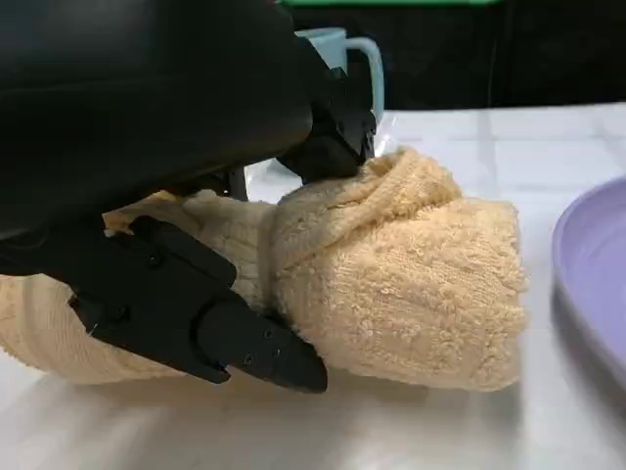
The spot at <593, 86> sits 26 inches from the camera.
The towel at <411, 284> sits 4 inches from the camera.
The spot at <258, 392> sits 6 inches from the camera.
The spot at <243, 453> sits 5 inches from the camera.
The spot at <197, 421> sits 5 inches from the camera.
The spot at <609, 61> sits 25 inches from the camera.
